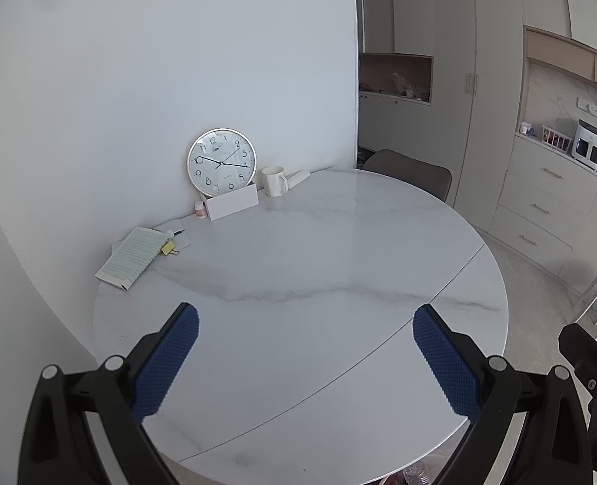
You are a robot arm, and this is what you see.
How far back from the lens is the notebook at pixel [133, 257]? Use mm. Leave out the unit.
720

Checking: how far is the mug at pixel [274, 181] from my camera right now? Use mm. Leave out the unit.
974

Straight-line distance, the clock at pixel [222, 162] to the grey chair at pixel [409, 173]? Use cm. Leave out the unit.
79.4

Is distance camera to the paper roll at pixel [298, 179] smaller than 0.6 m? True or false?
False

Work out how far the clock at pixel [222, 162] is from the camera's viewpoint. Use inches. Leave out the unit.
35.2

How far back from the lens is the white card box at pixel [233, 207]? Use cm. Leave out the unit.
92.3

